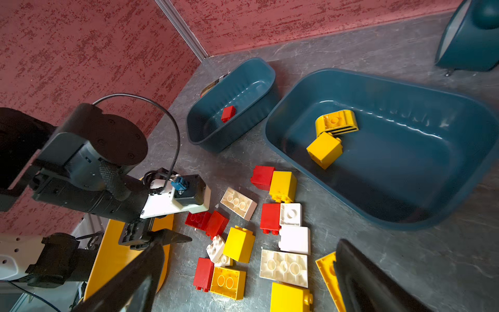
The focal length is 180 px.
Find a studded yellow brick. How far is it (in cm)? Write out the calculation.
Position in the image: (324, 150)
Edges: (316, 139), (336, 159)
Apparent span = √((336 - 316)² + (159 - 139)²) = 28 px
Actual span ≈ 4.2 cm
Depth = focal length × actual span / apparent span = 180 × 4.2 / 28 = 27.0 cm
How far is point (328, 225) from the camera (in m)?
0.247
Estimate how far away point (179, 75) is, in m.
0.799
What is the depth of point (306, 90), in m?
0.328
